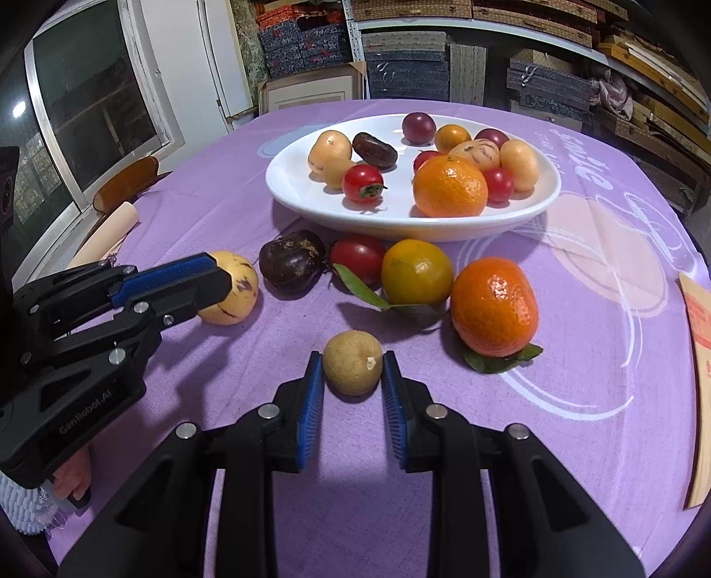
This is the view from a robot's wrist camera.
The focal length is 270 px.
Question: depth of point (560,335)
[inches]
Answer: 4.8 inches

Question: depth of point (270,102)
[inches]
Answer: 47.4 inches

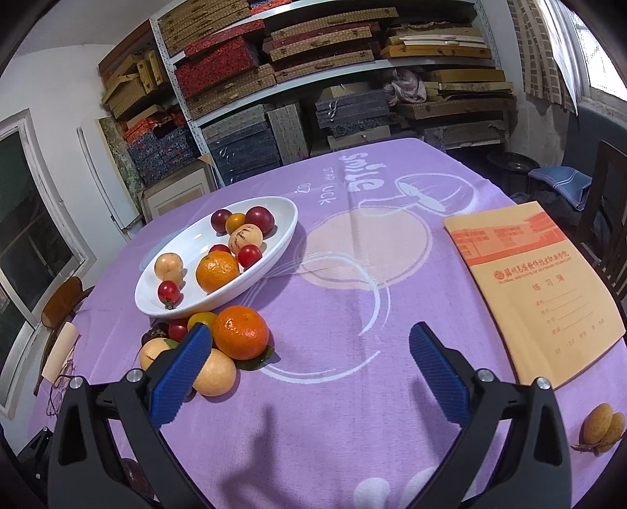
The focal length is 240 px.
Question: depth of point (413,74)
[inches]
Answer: 39.4 inches

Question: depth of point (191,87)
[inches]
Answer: 36.6 inches

